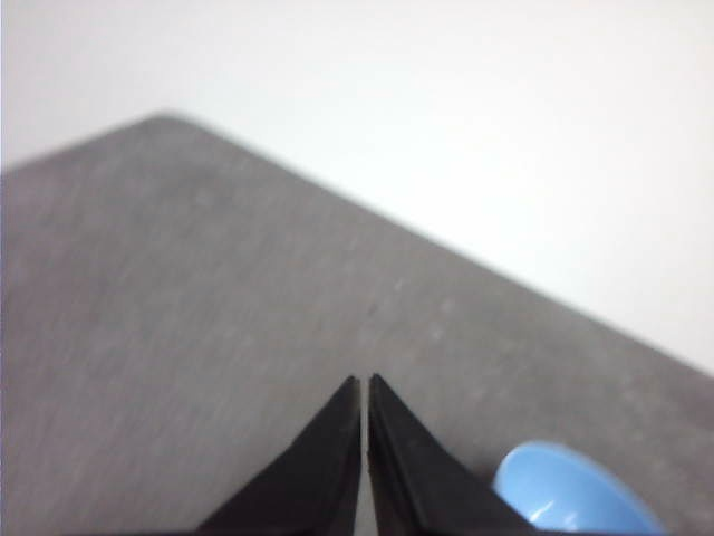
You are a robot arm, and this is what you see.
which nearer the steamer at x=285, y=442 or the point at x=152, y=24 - Steamer not visible.
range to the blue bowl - 14.0 inches.
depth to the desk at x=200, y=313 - 15.2 inches.
